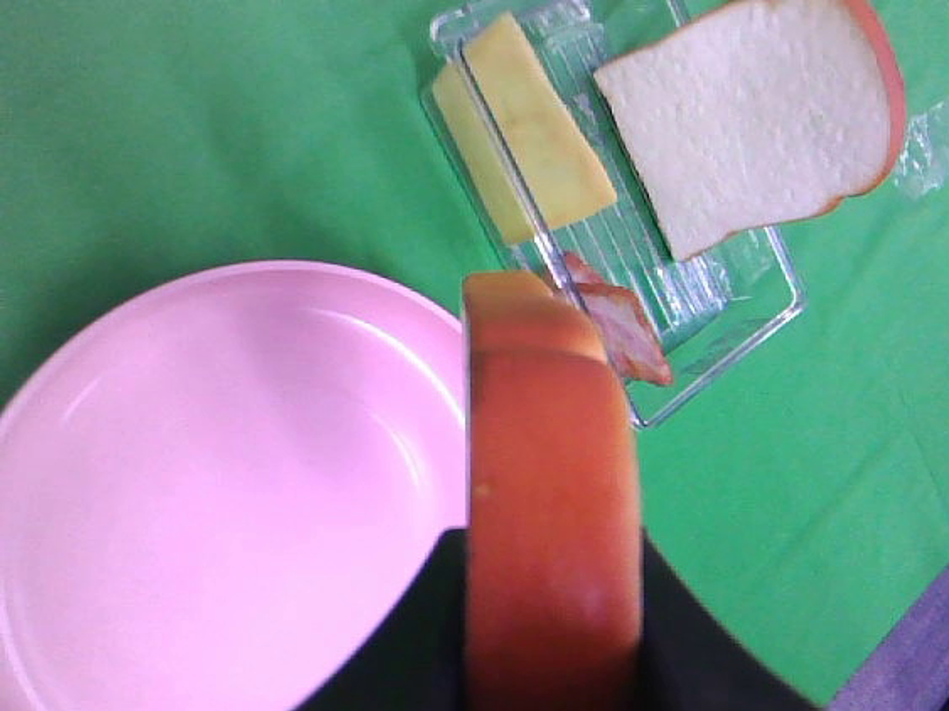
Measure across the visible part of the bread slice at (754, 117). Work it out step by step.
Actual span ≈ 13.1 cm
Endpoints: (636, 169), (894, 56)
Span in pixels = √((894 − 636)² + (169 − 56)²) = 282 px
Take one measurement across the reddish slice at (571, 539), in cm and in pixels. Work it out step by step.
Actual span ≈ 1.8 cm
Endpoints: (469, 539), (638, 539)
Span in pixels = 638 − 469 = 169 px
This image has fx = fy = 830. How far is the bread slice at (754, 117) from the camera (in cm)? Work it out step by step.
Distance = focal length × actual span ÷ span in pixels = 830 × 13.1 ÷ 282 = 38.6 cm
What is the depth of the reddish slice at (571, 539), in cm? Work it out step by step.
Distance = focal length × actual span ÷ span in pixels = 830 × 1.8 ÷ 169 = 8.8 cm
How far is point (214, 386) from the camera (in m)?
0.309
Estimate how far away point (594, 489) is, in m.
0.084
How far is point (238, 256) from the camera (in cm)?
32.7
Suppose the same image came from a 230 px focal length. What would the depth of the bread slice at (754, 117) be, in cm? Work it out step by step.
Distance = focal length × actual span ÷ span in pixels = 230 × 13.1 ÷ 282 = 10.7 cm
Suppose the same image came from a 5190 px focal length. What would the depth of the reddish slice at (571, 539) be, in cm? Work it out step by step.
Distance = focal length × actual span ÷ span in pixels = 5190 × 1.8 ÷ 169 = 55.3 cm
